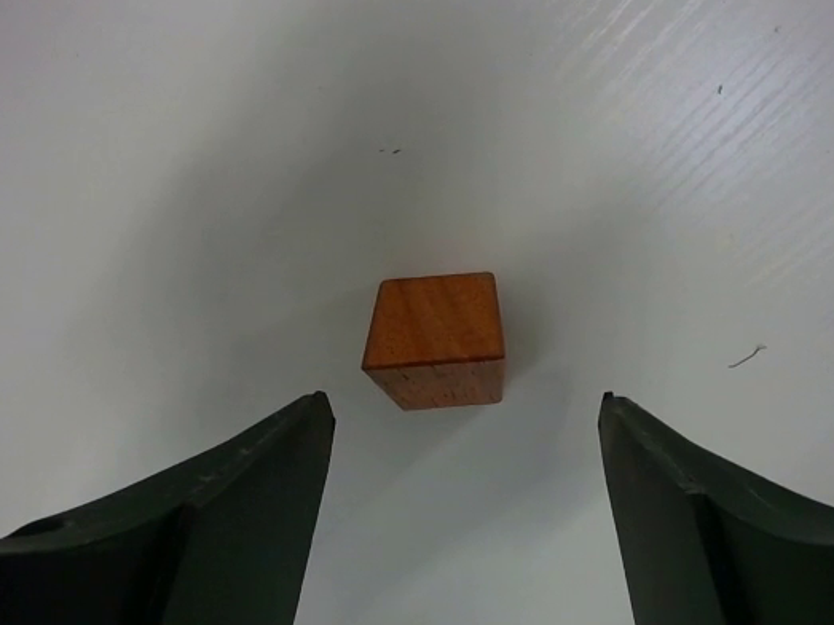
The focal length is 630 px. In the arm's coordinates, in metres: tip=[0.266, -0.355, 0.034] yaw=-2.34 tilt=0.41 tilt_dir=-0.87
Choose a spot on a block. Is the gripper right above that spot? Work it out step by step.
Block: pixel (437, 348)
Going straight down, the gripper lands at: (462, 396)
Offset right in the image ≈ -0.006 m
Offset up in the image ≈ 0.019 m
Image right, in the arm's axes = (cos(yaw), sin(yaw)) = (cos(-2.34), sin(-2.34)) = (-0.696, -0.718)
Image up, in the arm's axes = (-sin(yaw), cos(yaw)) = (0.718, -0.696)
Move = offset right * image right + offset up * image up = -0.006 * (-0.696, -0.718) + 0.019 * (0.718, -0.696) = (0.018, -0.009) m
Goal = tip + move = (0.266, -0.355) + (0.018, -0.009) = (0.284, -0.364) m
Length of the move = sqrt(0.018^2 + (-0.009)^2) = 0.02012 m
Lined up (within 0.02 m)? 0.02012 >= 0.02, so no
